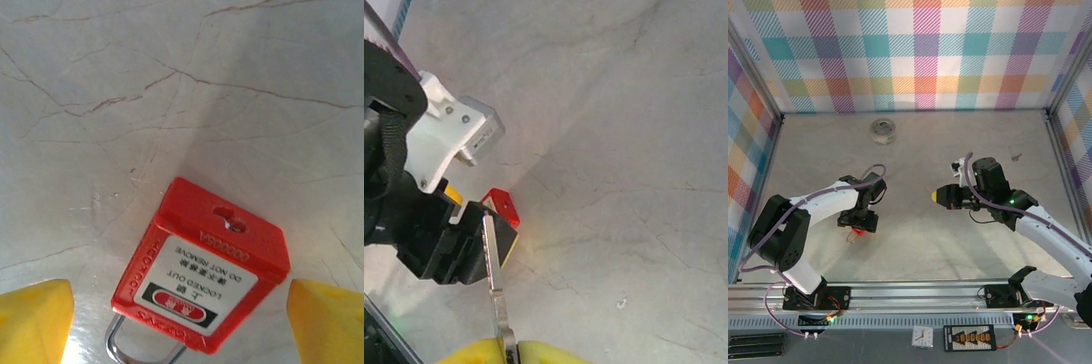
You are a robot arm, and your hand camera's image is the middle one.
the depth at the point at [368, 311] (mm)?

Maybe 523 mm.

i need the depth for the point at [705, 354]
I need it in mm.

Depth: 254 mm.

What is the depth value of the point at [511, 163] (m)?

Looks like 0.41 m.

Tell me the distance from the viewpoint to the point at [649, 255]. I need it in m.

The point at [649, 255] sits about 0.29 m away.

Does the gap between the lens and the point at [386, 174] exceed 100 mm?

Yep.

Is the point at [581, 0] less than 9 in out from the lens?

Nope.

